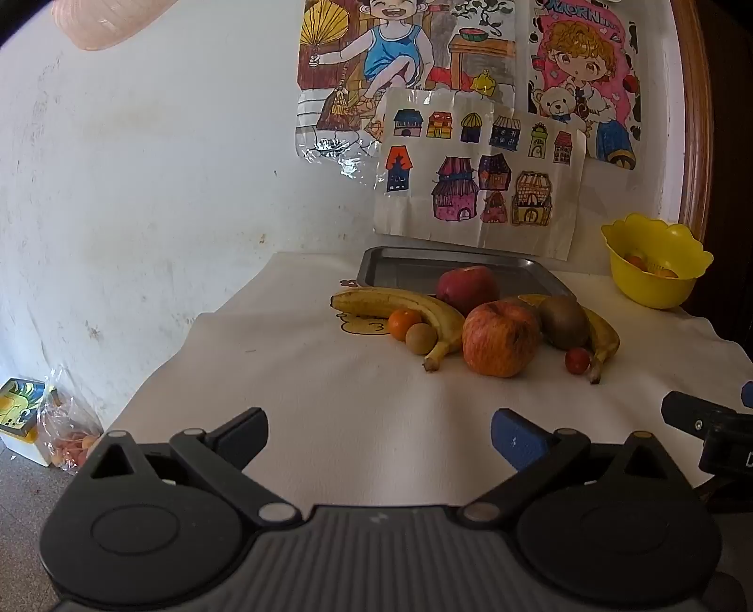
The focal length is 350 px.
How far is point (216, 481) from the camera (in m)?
0.065
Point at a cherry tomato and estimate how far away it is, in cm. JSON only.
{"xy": [577, 361], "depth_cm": 28.3}
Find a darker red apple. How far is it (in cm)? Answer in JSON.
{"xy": [467, 287], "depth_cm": 35.2}
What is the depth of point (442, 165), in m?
0.538
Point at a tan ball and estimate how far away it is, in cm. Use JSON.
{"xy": [420, 338], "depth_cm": 30.5}
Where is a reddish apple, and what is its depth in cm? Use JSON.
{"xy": [500, 339], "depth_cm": 25.5}
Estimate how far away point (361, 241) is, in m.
0.602
